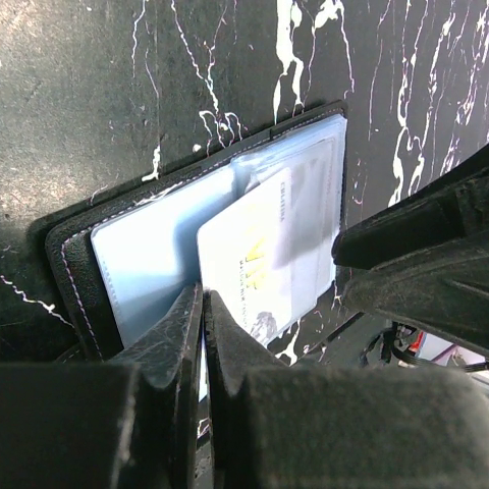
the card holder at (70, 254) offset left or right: 3.7 cm left
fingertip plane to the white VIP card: 2.0 cm
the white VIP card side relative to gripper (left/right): Right
